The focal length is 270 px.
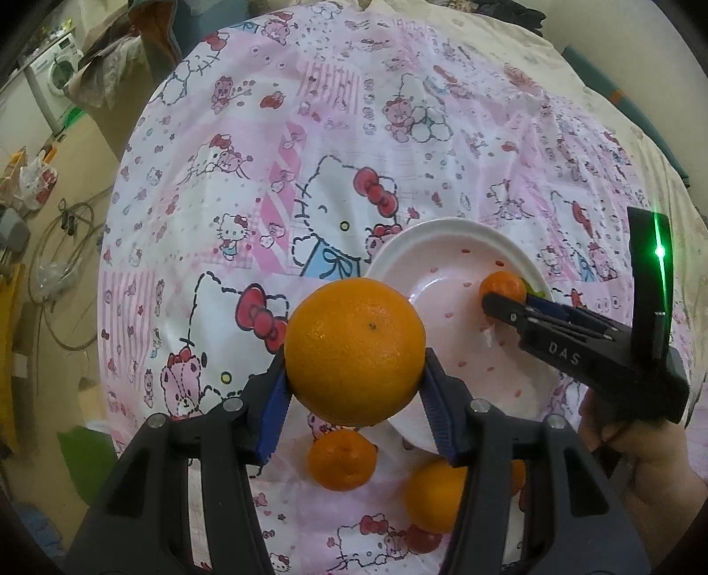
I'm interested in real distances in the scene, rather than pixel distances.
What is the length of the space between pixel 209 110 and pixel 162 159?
0.248ft

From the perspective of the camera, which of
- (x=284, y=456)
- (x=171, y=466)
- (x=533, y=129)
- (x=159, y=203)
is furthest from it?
(x=533, y=129)

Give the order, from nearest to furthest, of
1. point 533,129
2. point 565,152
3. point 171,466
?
1. point 171,466
2. point 565,152
3. point 533,129

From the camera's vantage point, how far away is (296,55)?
0.880 feet

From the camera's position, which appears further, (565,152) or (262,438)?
(565,152)

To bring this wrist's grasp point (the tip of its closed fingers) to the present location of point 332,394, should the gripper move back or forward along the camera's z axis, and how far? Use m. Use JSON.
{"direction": "back", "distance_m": 0.044}

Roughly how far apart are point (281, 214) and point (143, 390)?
18.3cm

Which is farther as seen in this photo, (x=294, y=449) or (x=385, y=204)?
(x=385, y=204)

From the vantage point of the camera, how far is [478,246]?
234 mm

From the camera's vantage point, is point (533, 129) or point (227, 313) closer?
point (227, 313)

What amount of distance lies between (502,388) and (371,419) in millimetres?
171

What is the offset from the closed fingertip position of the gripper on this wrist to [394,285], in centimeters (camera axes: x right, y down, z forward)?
(3.1, -3.3, 8.2)

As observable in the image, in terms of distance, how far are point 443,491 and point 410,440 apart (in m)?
0.043

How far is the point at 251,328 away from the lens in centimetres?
17.1

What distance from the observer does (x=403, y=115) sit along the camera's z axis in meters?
0.290

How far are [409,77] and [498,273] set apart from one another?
294 mm

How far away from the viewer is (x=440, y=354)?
209 mm

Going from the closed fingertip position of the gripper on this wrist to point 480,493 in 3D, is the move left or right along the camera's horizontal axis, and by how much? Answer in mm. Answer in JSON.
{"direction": "right", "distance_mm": 26}

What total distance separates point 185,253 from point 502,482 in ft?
0.715

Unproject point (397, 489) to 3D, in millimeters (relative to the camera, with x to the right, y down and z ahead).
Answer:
(31, 153, 160)

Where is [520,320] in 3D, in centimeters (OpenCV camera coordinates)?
(11.1, 2.5, 15.8)

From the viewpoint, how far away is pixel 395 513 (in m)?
0.151

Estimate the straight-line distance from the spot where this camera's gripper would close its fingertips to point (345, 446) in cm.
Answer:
6.5

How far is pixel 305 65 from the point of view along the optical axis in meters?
0.273

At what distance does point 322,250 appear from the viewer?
21.6cm

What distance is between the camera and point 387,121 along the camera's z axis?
0.949ft

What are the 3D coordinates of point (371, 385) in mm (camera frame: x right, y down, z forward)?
(5, 34, 86)
